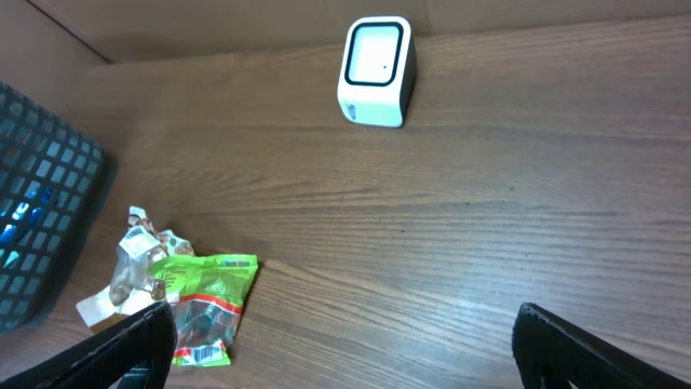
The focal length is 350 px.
Prompt: Report the depth value at the point at (561, 286).
Response: 355 mm.

Prompt: Distance of the point at (41, 173) from the lens?
Response: 557 mm.

Prompt: When you look at this photo, can you tell me which of the two, the point at (156, 225) or the point at (299, 373), is positioned farther away from the camera that took it?
Response: The point at (156, 225).

Prompt: Can you tell me which is farther away, the point at (130, 49) or the point at (514, 64)?
Response: The point at (130, 49).

Prompt: Along the viewing direction, how far away is the point at (384, 18)?
Response: 450 mm.

